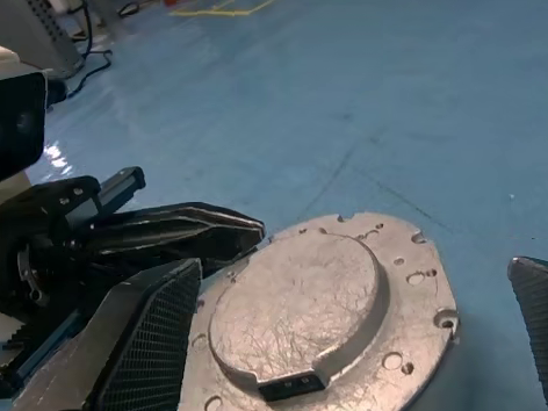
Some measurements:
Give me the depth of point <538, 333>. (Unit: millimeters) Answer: 87 mm.
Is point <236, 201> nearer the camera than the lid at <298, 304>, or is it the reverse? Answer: The lid at <298, 304>, I think.
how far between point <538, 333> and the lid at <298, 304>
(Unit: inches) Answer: approx 2.5 in
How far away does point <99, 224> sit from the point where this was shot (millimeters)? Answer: Roughly 188 mm.
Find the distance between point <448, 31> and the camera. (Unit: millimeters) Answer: About 343 mm from the camera.
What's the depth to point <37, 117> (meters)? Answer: It's 0.190 m away.
